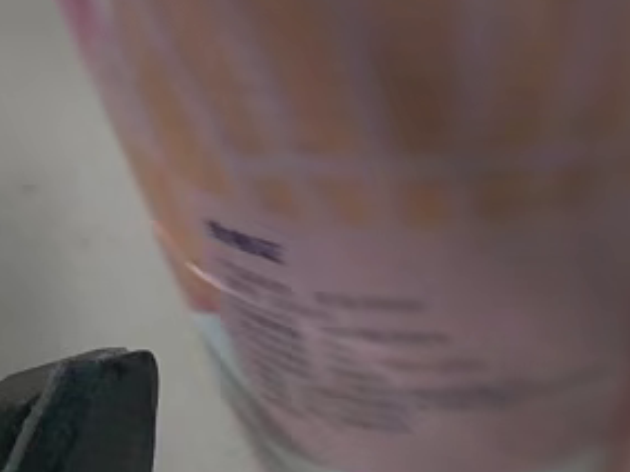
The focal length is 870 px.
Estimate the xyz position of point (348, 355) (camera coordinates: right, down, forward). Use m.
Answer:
(0.003, 0.011, 0.078)

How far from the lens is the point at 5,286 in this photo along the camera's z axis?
0.557 feet

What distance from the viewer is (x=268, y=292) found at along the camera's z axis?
0.079m

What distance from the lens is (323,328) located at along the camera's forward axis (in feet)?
0.253

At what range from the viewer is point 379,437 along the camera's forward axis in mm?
88

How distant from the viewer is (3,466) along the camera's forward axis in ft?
0.220

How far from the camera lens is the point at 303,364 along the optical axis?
8.3cm

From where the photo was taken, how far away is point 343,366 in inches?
3.12

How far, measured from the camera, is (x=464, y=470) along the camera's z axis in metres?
0.094

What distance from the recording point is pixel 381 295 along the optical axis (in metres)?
0.073

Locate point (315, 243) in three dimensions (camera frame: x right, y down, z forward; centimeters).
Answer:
(0.0, 0.1, 7.2)
